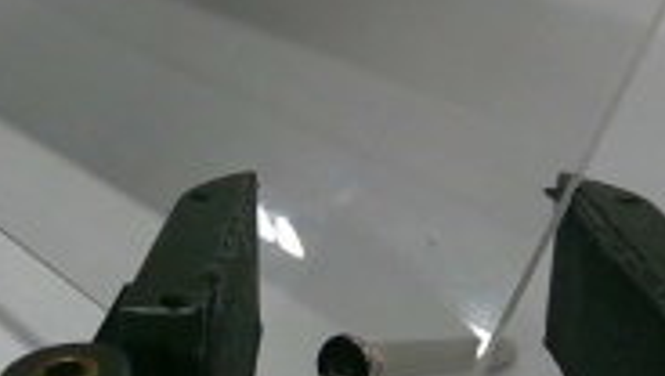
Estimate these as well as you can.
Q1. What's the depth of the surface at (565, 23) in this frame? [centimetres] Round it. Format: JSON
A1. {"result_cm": 21}

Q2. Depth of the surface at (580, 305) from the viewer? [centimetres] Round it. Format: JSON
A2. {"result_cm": 9}

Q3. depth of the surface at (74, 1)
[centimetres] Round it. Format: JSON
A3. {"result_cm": 26}

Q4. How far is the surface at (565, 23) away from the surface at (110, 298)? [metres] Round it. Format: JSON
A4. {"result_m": 0.14}

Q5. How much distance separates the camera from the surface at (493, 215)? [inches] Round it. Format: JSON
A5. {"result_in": 7}

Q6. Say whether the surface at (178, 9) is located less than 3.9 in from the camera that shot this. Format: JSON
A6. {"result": false}

